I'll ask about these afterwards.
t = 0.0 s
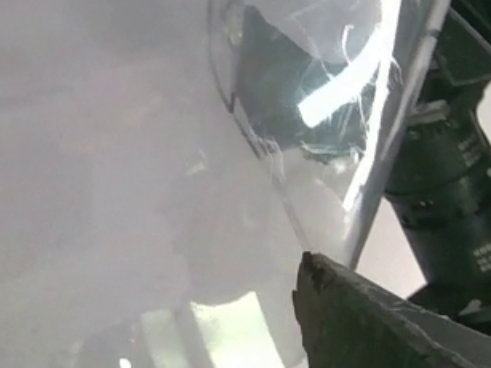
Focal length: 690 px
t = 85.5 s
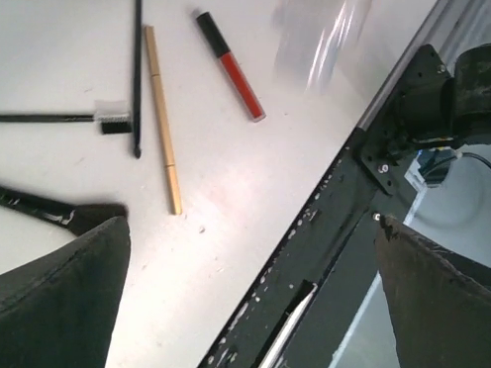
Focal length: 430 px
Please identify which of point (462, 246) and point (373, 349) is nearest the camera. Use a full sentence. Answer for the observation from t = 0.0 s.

Between point (373, 349) and point (462, 246), the nearer to the camera turns out to be point (373, 349).

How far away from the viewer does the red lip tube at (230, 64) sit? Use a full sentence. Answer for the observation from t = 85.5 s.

The z-distance from the camera to the red lip tube at (230, 64) is 37.3 centimeters.

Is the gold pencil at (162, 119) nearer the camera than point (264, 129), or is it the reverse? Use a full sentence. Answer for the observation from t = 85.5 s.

Between the gold pencil at (162, 119) and point (264, 129), the lens is nearest to the gold pencil at (162, 119).

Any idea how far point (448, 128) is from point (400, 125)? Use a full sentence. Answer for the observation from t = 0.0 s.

Taking depth into account, point (448, 128) and point (400, 125) are 2.2 centimeters apart.

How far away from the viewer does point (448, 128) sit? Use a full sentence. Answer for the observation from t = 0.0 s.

Seen from the camera, point (448, 128) lies at a depth of 37.2 centimeters.

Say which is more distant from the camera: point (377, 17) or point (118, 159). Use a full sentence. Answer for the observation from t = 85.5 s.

When point (377, 17) and point (118, 159) are compared by camera distance, the farther is point (377, 17).

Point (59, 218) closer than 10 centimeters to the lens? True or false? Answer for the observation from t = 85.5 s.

False

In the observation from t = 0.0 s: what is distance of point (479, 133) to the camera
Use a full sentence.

The depth of point (479, 133) is 39.1 centimeters.

